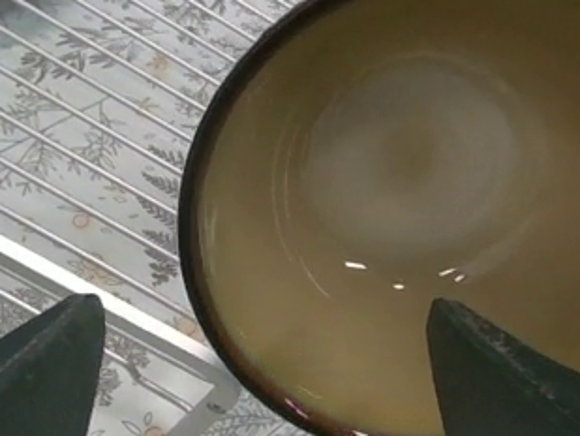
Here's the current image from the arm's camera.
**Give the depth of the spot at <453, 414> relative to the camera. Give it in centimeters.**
~12.7 cm

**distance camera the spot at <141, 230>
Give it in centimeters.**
~40.4 cm

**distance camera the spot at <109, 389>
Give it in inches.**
~13.9 in

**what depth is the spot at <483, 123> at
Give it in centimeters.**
~15.7 cm

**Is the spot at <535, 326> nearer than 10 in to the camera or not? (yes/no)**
Yes

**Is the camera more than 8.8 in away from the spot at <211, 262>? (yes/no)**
No

